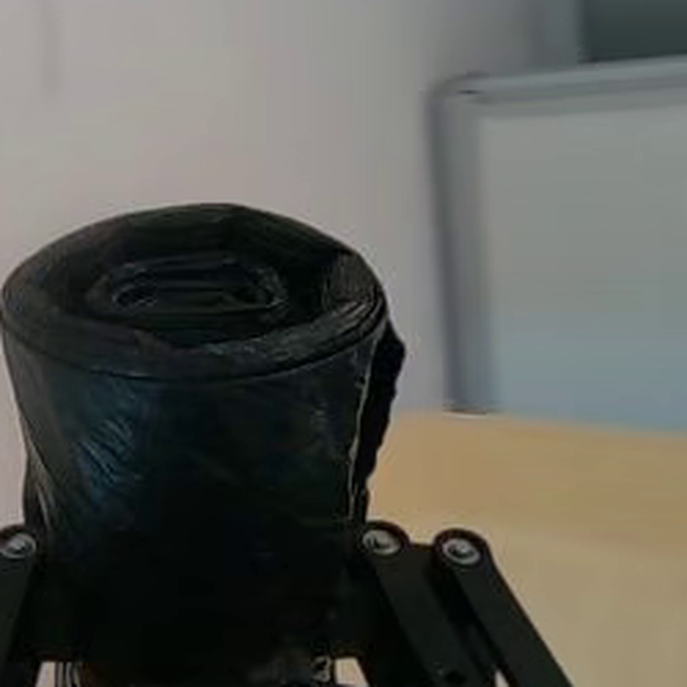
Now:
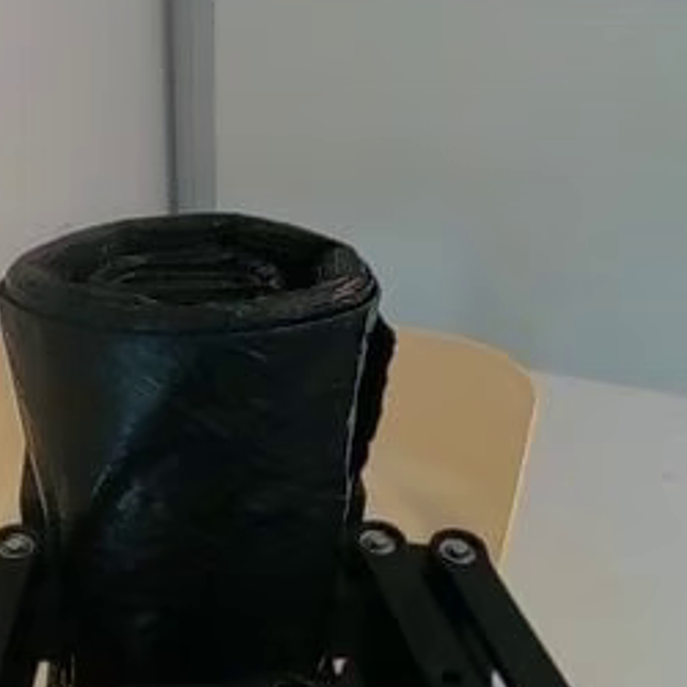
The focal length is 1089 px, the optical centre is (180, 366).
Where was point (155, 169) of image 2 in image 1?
[432, 285]
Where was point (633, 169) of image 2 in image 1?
out of view
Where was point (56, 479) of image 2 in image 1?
on the gripper
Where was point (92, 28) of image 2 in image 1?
[372, 174]
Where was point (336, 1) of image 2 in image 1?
[594, 127]
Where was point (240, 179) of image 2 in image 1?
[512, 290]
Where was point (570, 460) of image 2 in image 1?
out of view
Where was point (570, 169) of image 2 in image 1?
out of view
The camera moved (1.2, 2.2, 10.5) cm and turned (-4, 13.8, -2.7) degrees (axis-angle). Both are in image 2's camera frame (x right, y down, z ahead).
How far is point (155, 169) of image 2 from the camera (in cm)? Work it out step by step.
In image 1: (432, 285)
Lens distortion: small
Corrected for the turn = (432, 285) rotated by (4, -13.8, 2.7) degrees = (171, 216)
Shift in y = 216 - 169 = 47 px
Pixels from centre = 216 - 366 = -150 px
Depth = (focal length · move down - pixels from centre · move ahead) / shift = (1089 · 2.2 - (-150) · 10.5) / 47 = (2395.8 - (-1575)) / 47 = 3970.8 / 47 = 84.5 cm
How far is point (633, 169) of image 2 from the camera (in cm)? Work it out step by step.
In image 1: out of view, so can't triangulate
Estimated depth ≈ 70.6 cm
